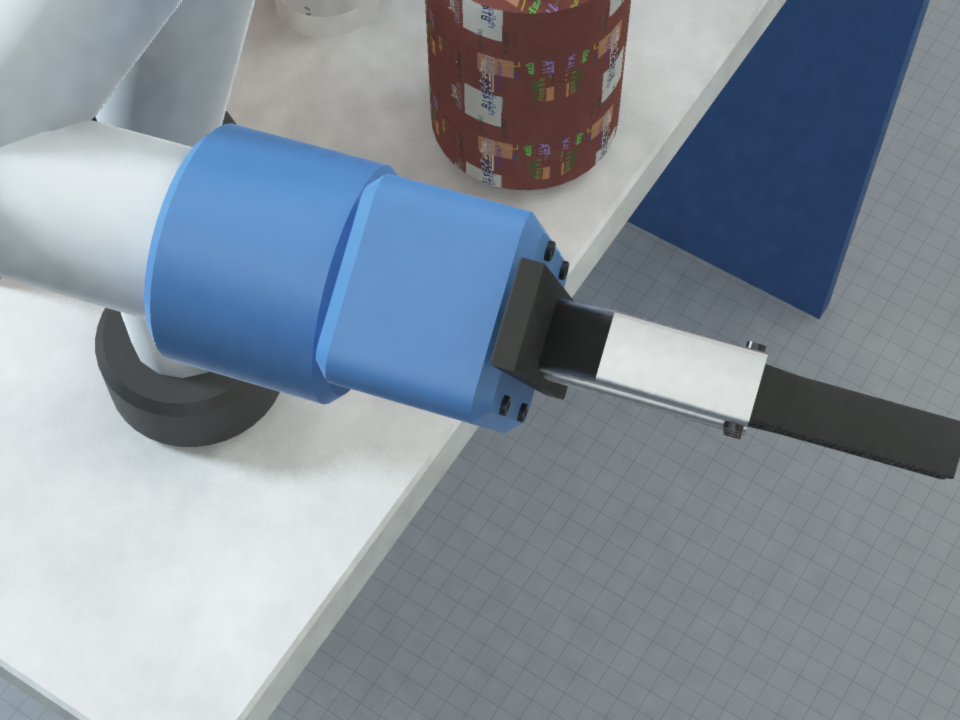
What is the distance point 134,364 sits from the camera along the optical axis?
682 millimetres

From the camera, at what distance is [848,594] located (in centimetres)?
143.5

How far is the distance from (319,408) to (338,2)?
0.208 metres

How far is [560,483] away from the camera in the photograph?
4.886 feet

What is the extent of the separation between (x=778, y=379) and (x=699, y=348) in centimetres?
2.2

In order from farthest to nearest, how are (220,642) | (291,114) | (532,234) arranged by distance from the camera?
(291,114) → (220,642) → (532,234)

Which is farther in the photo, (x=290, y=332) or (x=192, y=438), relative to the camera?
(x=192, y=438)

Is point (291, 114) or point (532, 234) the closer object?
point (532, 234)

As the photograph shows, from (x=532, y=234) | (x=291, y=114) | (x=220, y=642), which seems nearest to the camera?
(x=532, y=234)

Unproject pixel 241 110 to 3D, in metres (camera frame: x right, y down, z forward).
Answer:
(-0.113, -0.118, 0.792)

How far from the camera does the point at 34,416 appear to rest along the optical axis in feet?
2.330

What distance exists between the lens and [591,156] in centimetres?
75.7

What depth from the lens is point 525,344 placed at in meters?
0.354

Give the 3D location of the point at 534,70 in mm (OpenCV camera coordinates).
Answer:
(22, -119, 687)

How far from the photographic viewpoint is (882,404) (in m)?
0.380

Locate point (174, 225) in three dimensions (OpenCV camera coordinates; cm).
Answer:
(-7.1, -3.1, 38.8)

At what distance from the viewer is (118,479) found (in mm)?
695

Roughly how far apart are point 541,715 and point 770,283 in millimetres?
469

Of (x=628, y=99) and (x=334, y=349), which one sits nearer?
(x=334, y=349)

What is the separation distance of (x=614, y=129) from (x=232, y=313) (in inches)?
16.04

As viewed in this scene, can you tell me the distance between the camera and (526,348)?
357mm

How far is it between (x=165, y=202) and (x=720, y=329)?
1214mm

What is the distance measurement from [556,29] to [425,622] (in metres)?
0.840
